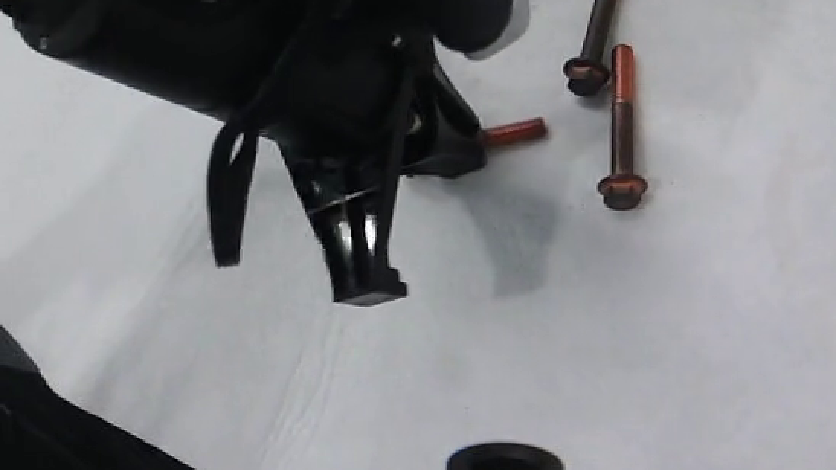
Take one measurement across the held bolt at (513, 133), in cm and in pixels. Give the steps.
Actual size ~ 2.8 cm
Endpoints: (482, 140), (547, 126)
Size in the image = sqrt((547 - 482)**2 + (140 - 126)**2) = 66 px
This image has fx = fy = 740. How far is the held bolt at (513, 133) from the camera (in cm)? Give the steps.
Distance = focal length * actual size / size in the image = 740 * 2.8 / 66 = 31.4 cm
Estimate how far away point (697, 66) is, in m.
0.291
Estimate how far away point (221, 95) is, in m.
0.205
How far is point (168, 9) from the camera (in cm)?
18.0
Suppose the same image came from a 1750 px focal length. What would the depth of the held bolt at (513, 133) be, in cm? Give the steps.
Distance = focal length * actual size / size in the image = 1750 * 2.8 / 66 = 74.2 cm
